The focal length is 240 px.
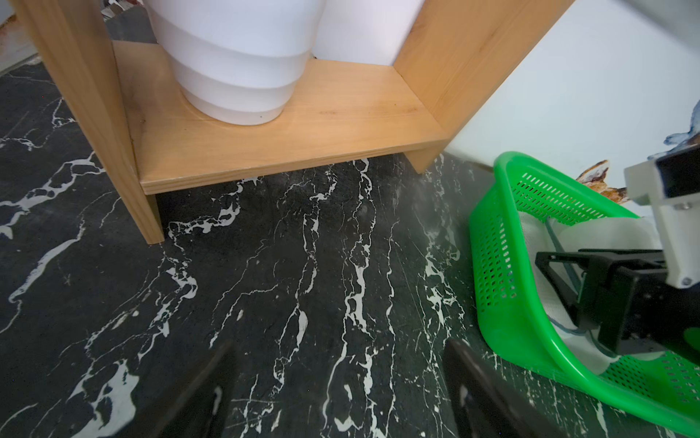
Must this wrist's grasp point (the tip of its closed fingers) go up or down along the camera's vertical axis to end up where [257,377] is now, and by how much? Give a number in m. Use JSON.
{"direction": "down", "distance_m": 0.071}

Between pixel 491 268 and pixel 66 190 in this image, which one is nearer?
pixel 66 190

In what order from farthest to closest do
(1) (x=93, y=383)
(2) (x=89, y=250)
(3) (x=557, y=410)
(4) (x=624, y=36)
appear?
(4) (x=624, y=36) → (3) (x=557, y=410) → (2) (x=89, y=250) → (1) (x=93, y=383)

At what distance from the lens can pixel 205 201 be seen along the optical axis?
250mm

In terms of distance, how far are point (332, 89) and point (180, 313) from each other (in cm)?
26.4

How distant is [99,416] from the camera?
6.15 inches

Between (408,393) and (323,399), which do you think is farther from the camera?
(408,393)

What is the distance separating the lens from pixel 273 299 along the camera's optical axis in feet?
0.742

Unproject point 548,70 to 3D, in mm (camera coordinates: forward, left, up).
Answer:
(363, -308, 200)

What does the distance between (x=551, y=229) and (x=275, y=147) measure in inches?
16.59

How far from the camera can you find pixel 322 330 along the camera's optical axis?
0.748 ft

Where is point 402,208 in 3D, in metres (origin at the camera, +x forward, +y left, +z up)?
(0.342, -0.084, 0.007)

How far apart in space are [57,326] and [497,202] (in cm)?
41.6

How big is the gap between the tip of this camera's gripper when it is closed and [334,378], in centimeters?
14.3

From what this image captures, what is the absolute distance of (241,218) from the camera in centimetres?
25.4

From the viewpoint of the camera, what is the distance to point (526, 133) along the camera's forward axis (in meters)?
0.442

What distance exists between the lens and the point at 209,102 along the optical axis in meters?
0.185

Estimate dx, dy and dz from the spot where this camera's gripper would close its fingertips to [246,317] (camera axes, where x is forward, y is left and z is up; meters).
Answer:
(0.116, 0.083, -0.033)

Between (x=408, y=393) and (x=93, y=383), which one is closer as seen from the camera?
(x=93, y=383)

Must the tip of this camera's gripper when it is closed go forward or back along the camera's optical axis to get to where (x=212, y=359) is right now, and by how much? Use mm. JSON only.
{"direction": "back", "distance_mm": 20}

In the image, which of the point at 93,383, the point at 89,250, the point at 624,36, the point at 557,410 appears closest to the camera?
the point at 93,383

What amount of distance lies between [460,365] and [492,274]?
0.223 metres

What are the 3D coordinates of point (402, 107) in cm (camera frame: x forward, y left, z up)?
(33.3, -8.2, 13.6)

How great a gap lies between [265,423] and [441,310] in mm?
203

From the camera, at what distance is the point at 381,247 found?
0.297 metres

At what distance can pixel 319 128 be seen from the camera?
24.9 cm

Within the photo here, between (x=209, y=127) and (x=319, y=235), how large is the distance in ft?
0.468
